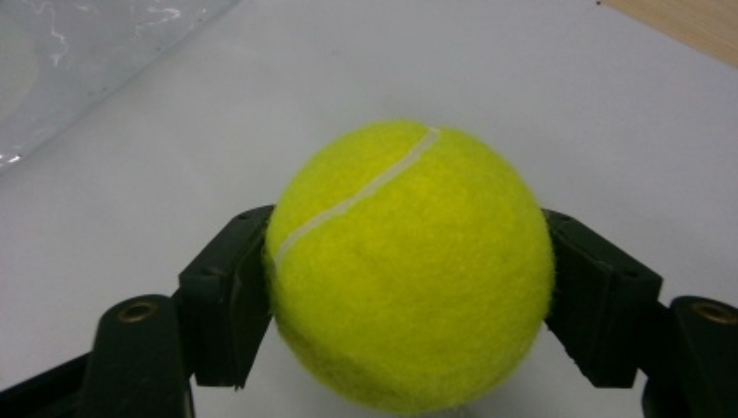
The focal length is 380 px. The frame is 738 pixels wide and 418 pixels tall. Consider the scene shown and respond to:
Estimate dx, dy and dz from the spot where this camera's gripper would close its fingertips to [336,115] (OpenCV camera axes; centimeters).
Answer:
(-2.3, -4.8, 5.9)

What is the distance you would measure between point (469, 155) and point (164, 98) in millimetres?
164

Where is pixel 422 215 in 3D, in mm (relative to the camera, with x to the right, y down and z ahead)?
(10, 1, 68)

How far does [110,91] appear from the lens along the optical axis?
0.606 ft

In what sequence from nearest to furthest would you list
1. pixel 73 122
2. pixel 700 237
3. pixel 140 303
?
pixel 140 303 < pixel 700 237 < pixel 73 122

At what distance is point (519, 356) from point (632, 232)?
0.102 m

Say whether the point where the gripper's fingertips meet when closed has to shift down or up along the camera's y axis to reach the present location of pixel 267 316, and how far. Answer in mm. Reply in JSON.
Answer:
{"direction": "down", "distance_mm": 18}

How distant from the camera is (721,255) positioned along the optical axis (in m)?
0.139

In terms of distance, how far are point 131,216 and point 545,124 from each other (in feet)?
0.596

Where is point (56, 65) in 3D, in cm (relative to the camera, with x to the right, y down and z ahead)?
(-16.0, -7.3, 19.3)

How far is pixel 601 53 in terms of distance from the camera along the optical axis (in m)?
0.176

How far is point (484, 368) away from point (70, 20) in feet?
0.863

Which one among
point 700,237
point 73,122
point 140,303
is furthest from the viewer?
point 73,122

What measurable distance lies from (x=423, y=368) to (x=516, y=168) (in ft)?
0.368

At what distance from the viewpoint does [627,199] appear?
0.149 m

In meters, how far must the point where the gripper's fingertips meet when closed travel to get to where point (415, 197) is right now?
0.045

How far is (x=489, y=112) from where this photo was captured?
0.167 meters

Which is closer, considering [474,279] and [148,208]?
[474,279]

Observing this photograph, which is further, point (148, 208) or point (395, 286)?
point (148, 208)

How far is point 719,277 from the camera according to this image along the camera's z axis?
137mm

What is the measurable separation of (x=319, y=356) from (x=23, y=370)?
0.454ft

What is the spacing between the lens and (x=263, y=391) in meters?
0.132

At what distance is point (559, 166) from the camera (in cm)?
15.6

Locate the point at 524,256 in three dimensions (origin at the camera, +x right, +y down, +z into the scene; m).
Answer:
(0.030, 0.009, 0.072)

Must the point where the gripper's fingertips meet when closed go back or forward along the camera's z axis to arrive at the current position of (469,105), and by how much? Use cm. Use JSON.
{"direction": "forward", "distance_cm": 5.7}

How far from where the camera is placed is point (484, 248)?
68mm
